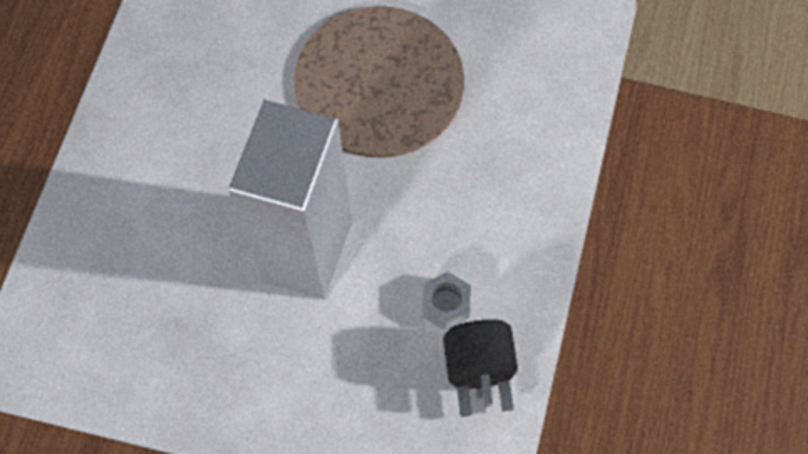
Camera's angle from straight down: 22 degrees
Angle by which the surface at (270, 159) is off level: 0 degrees
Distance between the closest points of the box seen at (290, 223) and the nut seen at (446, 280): 5.0 centimetres
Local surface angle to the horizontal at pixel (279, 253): 90 degrees
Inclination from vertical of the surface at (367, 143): 90 degrees
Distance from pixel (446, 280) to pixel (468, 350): 5.4 centimetres
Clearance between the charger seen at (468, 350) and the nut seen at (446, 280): 0.8 centimetres
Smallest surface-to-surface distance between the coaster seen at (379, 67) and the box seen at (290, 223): 4.0 centimetres
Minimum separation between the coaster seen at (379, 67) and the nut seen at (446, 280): 8.0 centimetres
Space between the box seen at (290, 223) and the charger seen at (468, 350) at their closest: 7.0 centimetres
